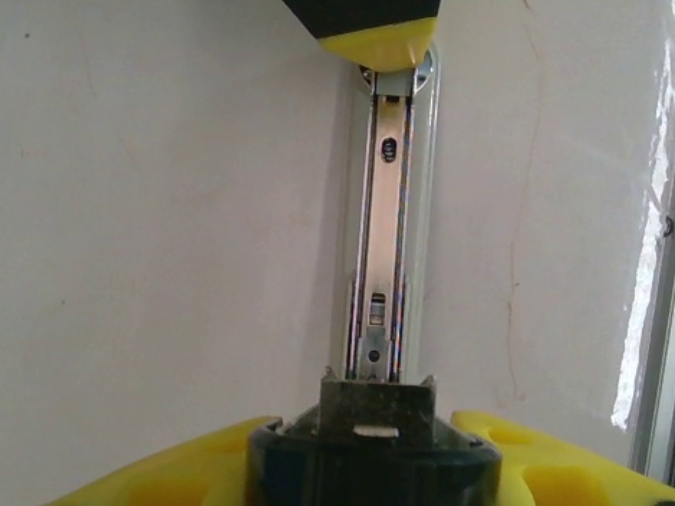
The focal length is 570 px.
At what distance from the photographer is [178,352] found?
25.2 cm

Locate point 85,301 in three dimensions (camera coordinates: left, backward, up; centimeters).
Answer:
(11.4, -26.0, -2.2)

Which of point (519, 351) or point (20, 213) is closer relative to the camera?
point (519, 351)

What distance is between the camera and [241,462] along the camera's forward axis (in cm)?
7.5

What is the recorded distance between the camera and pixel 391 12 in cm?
15.3

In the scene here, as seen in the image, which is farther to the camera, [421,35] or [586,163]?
[586,163]

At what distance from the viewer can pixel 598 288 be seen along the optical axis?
21.8cm

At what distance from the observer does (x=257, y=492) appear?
6.6 centimetres

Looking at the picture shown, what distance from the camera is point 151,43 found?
24.9cm

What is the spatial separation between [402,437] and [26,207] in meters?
0.255

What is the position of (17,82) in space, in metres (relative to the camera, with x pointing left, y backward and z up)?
(0.148, -0.262, 0.079)

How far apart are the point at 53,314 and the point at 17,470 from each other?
7.6 cm

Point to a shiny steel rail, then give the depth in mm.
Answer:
(387, 222), 190 mm

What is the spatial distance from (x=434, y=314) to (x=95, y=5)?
0.667 feet

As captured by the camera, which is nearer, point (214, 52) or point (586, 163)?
point (586, 163)

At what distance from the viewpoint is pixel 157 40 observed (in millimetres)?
248

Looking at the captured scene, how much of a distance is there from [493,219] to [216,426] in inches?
5.82

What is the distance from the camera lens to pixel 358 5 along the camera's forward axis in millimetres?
152
